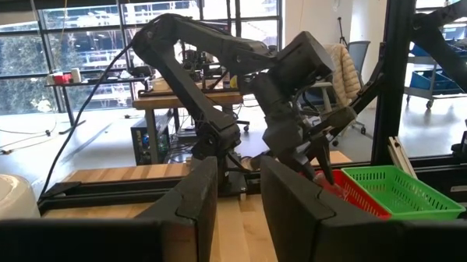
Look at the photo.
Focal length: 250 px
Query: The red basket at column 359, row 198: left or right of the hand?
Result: Right, no doubt.
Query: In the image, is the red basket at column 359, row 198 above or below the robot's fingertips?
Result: The red basket at column 359, row 198 appears below the robot's fingertips in the image.
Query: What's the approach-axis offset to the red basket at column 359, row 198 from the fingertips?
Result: Approx. 270 millimetres.
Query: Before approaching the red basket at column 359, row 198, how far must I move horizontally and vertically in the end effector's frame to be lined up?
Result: Move 232 millimetres to the right and 215 millimetres down.
